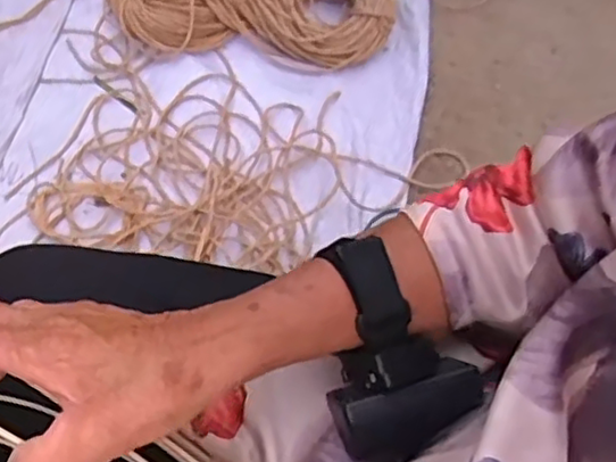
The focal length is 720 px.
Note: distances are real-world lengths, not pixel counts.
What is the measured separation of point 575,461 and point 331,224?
742mm

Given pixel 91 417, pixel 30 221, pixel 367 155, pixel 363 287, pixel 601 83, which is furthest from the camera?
pixel 601 83

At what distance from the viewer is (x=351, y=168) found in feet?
3.409

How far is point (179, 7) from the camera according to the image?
1.101 meters

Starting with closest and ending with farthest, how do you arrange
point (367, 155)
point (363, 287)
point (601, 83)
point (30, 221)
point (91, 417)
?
point (91, 417) → point (363, 287) → point (30, 221) → point (367, 155) → point (601, 83)

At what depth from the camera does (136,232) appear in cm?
94.0

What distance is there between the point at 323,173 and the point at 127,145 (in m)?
0.286

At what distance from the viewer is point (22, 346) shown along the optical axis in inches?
12.66

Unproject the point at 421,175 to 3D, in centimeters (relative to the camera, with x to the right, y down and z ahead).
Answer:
(15.5, -8.1, 106.5)

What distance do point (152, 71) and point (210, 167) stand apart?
0.716 feet

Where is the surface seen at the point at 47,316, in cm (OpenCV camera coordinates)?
(-12.7, 4.3, 34.1)

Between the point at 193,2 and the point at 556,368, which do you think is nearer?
the point at 556,368

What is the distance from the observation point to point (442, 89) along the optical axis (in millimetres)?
1152

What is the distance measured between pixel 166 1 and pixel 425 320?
86.7cm

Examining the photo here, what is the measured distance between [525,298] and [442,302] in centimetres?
4.1

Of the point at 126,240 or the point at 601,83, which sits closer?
the point at 126,240

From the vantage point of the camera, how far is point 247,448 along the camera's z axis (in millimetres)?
418

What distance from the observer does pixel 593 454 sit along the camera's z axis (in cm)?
27.1

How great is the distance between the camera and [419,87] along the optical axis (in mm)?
1130

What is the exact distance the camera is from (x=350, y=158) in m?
1.043

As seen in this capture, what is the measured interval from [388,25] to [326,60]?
0.108 m

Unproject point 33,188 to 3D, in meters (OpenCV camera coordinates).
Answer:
(-0.377, -0.056, 0.943)

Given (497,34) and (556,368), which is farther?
(497,34)
